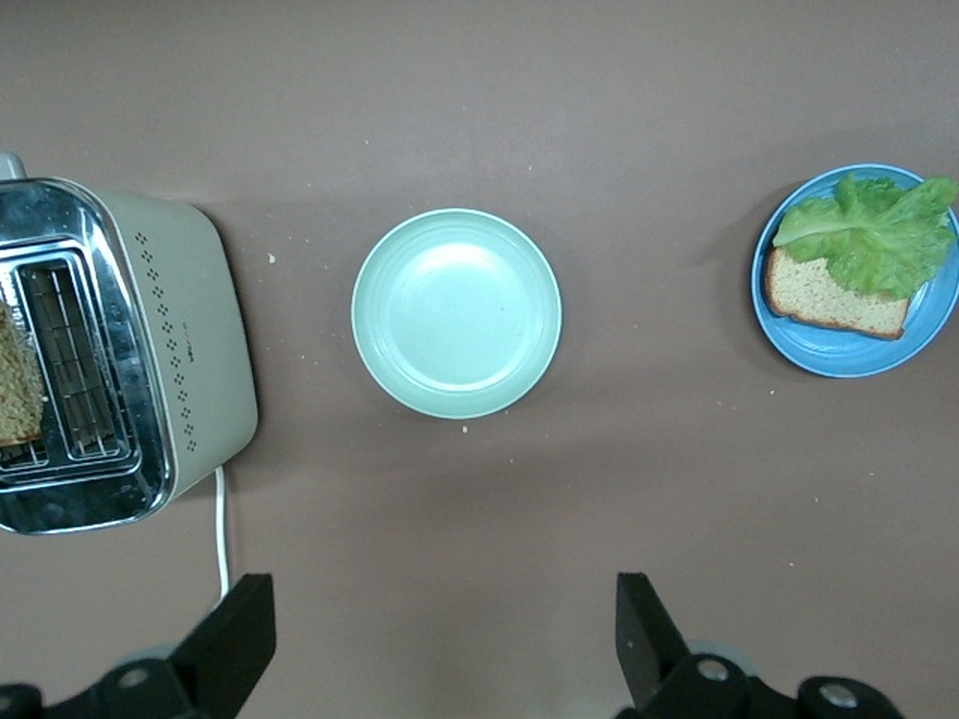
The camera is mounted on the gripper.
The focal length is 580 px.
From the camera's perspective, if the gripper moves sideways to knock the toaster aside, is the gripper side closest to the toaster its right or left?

Left.

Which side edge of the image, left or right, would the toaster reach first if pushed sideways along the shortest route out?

Left.

